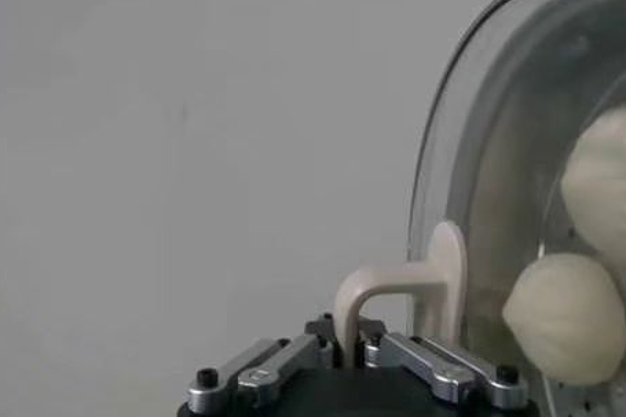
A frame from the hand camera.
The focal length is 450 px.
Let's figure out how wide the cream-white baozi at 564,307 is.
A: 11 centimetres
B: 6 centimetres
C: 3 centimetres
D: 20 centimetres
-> B
